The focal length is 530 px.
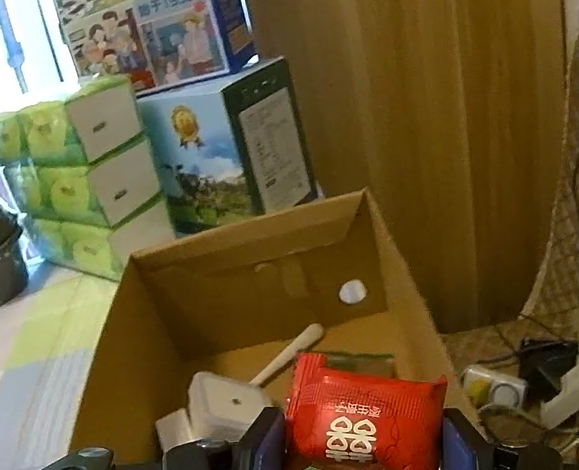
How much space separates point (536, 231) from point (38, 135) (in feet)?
2.846

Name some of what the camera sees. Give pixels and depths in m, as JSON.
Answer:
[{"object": "open cardboard box", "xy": [111, 368], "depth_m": 0.356}, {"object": "red packet", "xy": [366, 426], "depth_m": 0.123}]

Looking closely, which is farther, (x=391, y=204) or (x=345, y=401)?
(x=391, y=204)

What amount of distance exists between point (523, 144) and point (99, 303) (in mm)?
726

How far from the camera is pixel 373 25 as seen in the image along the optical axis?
0.742m

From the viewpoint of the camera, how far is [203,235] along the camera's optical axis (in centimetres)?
45.2

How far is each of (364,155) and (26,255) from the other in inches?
22.40

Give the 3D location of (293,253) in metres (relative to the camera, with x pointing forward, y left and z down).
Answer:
(0.463, -0.004, 0.016)

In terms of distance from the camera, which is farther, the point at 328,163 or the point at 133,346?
the point at 328,163

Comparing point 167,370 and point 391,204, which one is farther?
point 391,204

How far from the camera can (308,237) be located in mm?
455

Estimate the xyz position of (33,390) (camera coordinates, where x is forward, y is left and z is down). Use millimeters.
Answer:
(540, 293, 166)

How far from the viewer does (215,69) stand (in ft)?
2.078

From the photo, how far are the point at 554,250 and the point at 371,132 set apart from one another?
14.49 inches

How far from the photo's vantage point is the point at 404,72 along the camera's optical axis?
2.569 ft

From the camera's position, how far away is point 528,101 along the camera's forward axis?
0.833m

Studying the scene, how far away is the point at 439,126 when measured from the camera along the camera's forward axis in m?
0.832

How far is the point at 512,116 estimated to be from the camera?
2.762 ft
